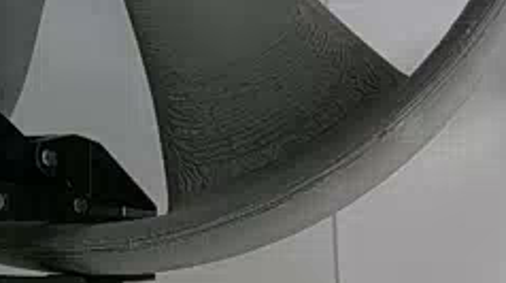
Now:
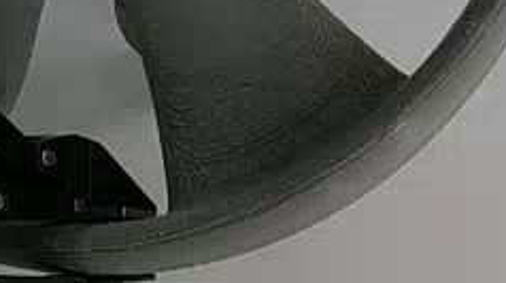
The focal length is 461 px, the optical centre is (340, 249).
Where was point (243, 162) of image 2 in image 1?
moved
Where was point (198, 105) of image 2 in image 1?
moved
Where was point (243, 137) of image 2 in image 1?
moved
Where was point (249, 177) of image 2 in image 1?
moved
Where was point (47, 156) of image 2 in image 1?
on the gripper
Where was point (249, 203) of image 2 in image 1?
moved
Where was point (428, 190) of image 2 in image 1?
out of view
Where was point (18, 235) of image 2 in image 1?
on the gripper
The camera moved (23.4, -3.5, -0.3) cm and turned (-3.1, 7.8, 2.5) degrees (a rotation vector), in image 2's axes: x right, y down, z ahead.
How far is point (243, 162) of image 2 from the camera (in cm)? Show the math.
Match in image 1: it moved, so can't triangulate
Estimated depth ≈ 13.8 cm
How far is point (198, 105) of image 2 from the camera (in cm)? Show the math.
Match in image 1: it moved, so can't triangulate
Estimated depth ≈ 14.2 cm
